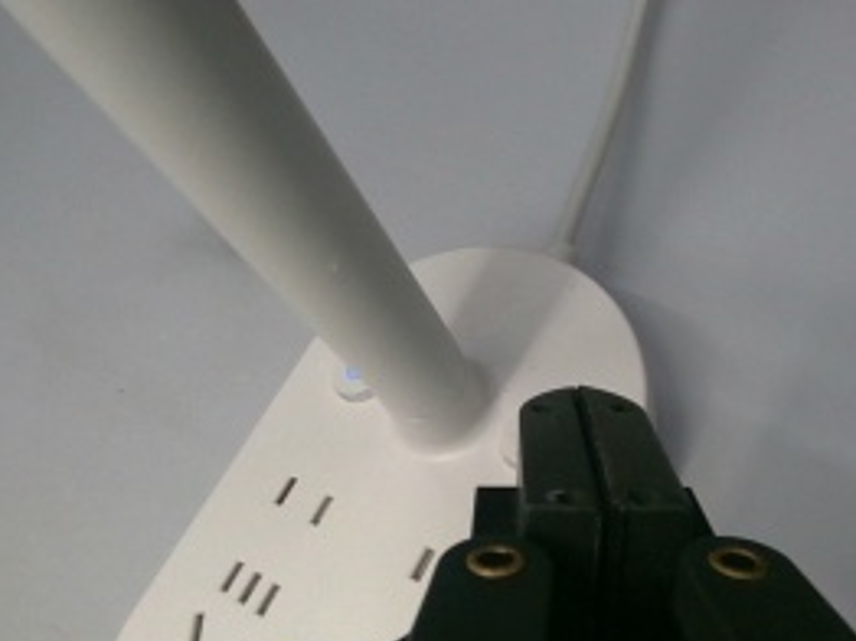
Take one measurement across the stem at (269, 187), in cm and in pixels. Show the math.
Real size ≈ 2.1 cm
Opposite edges: (219, 234), (322, 138)
Apparent size = √((322 - 219)² + (234 - 138)²) = 141 px
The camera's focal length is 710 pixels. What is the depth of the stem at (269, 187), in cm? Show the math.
Distance from the camera = focal length · real size / apparent size = 710 · 2.1 / 141 = 10.6 cm
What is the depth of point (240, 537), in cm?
18.0
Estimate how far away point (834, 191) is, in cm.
20.7
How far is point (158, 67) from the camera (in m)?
0.083
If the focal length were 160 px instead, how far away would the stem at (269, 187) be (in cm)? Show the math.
Distance from the camera = focal length · real size / apparent size = 160 · 2.1 / 141 = 2.4 cm
